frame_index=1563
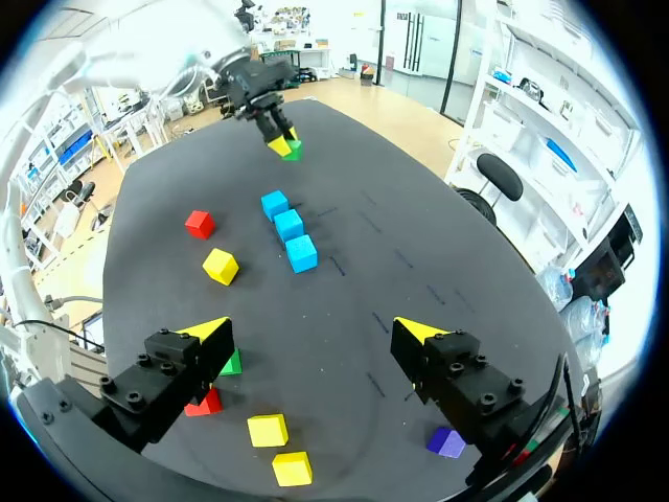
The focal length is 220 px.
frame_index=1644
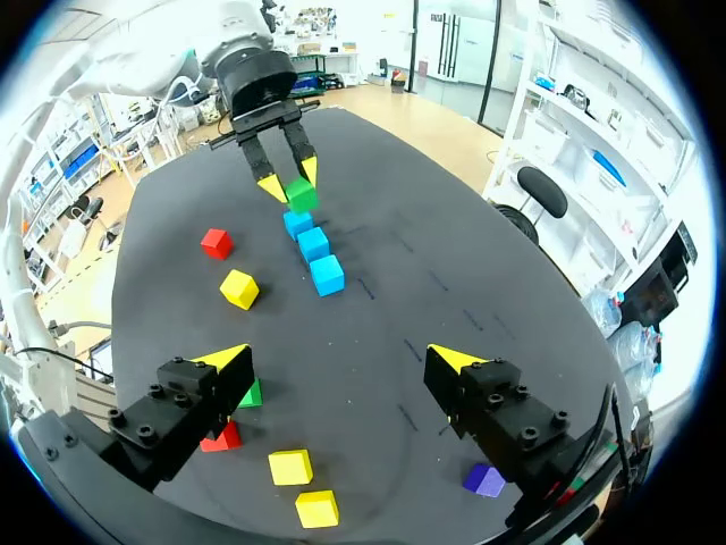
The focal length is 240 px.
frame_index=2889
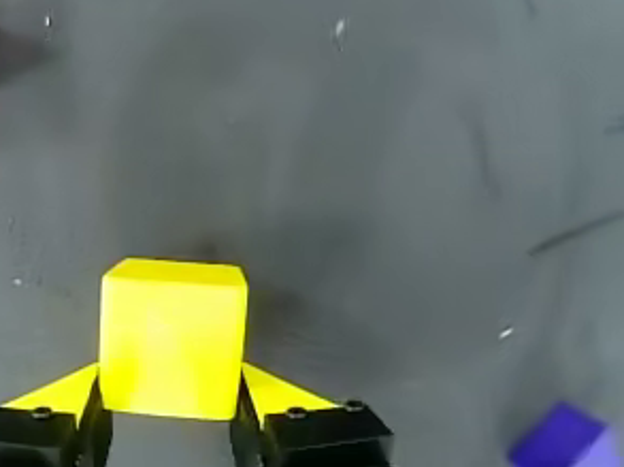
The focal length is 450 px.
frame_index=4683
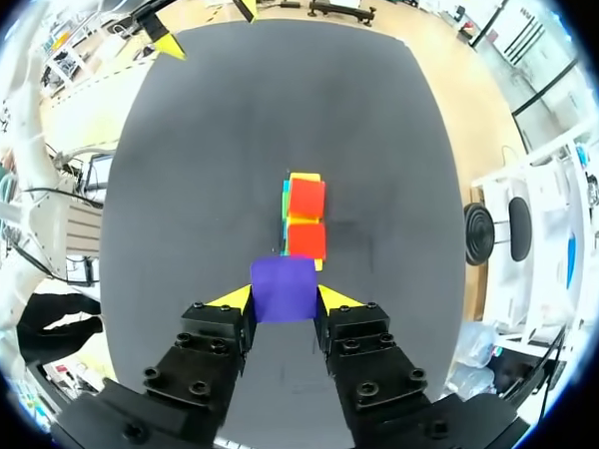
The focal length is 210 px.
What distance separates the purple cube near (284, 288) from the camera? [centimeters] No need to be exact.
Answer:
10
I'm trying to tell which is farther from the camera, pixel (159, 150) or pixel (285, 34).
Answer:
pixel (285, 34)
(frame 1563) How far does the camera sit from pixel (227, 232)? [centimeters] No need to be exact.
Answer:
31
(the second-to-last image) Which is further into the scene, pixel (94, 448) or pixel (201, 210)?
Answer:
pixel (201, 210)
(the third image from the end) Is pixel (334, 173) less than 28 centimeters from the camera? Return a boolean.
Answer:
false
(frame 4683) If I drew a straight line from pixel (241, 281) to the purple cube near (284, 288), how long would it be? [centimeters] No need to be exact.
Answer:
19
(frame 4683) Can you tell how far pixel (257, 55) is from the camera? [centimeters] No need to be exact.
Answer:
33
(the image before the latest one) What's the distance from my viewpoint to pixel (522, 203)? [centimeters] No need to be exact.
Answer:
14
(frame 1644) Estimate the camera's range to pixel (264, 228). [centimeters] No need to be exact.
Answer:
34
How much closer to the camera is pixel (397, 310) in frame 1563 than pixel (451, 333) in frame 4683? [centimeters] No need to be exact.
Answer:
5
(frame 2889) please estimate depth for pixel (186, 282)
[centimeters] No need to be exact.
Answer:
9
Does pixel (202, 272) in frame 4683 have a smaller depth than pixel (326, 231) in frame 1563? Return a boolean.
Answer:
true
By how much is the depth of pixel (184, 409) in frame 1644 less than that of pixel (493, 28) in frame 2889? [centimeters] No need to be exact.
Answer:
9
